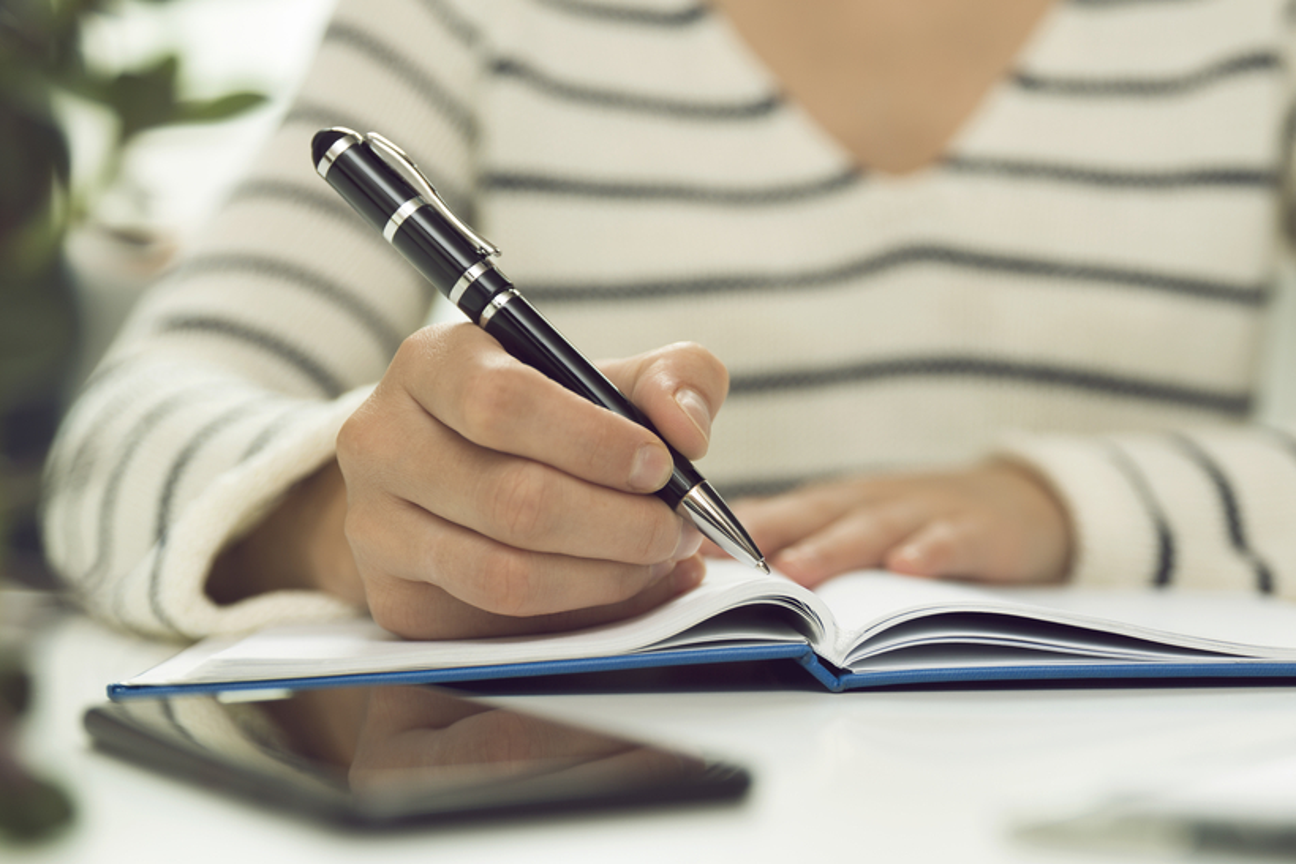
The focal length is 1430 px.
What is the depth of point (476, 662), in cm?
28.5
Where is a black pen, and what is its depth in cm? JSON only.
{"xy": [495, 299], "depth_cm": 29.6}
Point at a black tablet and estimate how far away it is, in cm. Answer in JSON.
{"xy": [403, 757], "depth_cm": 24.4}
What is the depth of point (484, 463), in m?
0.295
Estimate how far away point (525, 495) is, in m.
0.288
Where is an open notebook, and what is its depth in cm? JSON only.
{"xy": [868, 637], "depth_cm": 29.8}
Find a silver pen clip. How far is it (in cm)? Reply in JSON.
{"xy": [427, 190], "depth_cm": 30.7}
